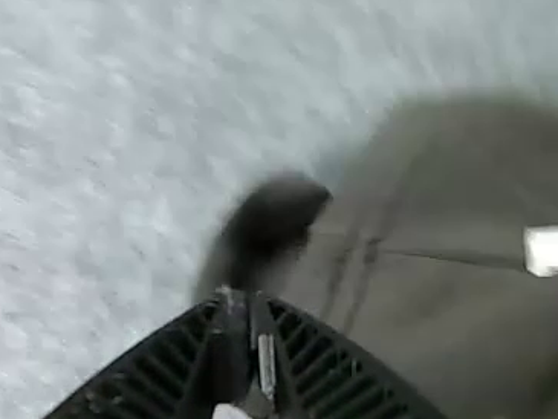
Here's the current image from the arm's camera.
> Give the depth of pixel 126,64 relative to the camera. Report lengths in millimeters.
255
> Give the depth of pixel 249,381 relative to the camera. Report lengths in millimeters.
123
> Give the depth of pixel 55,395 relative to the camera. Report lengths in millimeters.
273
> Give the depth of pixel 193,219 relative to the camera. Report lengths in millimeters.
260
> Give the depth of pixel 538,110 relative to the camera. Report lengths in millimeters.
247
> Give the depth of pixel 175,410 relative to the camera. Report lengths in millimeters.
98
